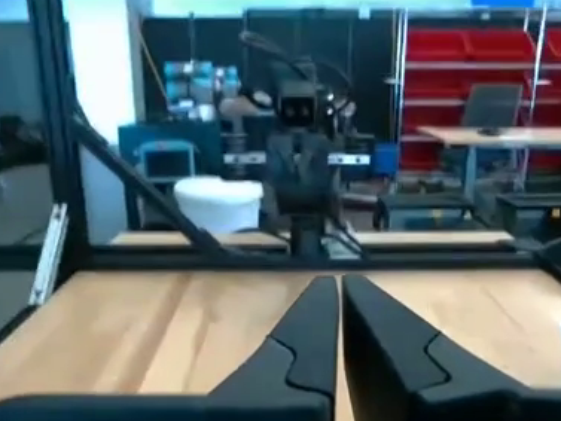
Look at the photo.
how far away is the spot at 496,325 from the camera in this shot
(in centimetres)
approx. 57.7 cm
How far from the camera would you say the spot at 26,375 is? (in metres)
approx. 0.493 m
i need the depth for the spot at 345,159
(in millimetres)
approx. 579 mm
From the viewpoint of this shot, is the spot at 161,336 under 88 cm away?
yes
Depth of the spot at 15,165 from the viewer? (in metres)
approx. 0.995 m
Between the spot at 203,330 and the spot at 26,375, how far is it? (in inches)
approx. 7.4 in
